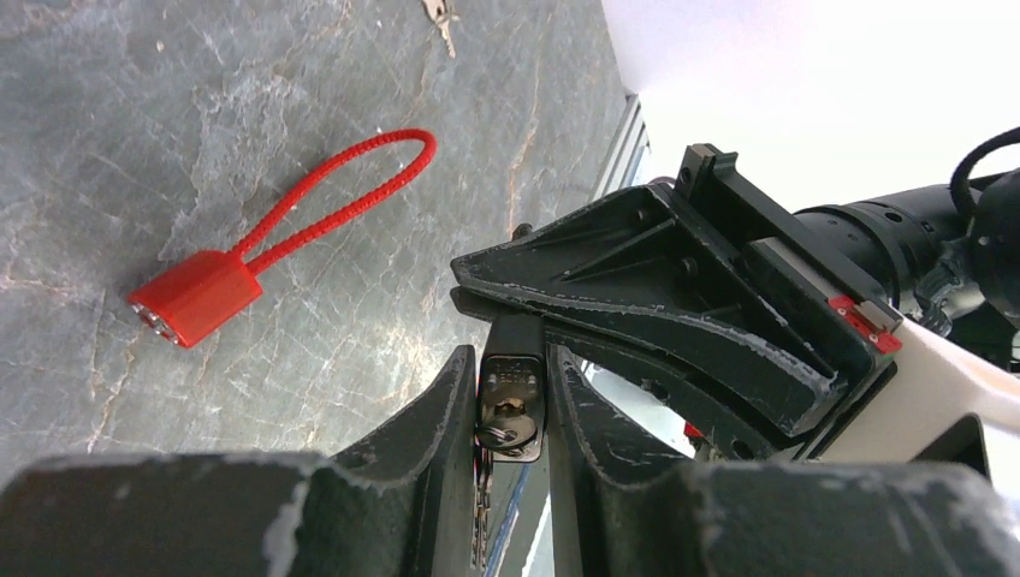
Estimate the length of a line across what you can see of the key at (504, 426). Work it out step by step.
Real span ≈ 1.0 cm
Endpoints: (494, 409), (517, 447)
Span in the image = √((517 - 494)² + (447 - 409)²) = 44 px
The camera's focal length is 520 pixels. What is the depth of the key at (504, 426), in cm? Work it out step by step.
Depth = focal length · real span / span in the image = 520 · 1.0 / 44 = 11.8 cm
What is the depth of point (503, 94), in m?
0.391
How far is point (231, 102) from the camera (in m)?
0.210
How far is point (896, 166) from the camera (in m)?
0.633
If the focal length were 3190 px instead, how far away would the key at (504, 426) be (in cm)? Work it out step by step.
Depth = focal length · real span / span in the image = 3190 · 1.0 / 44 = 72.5 cm
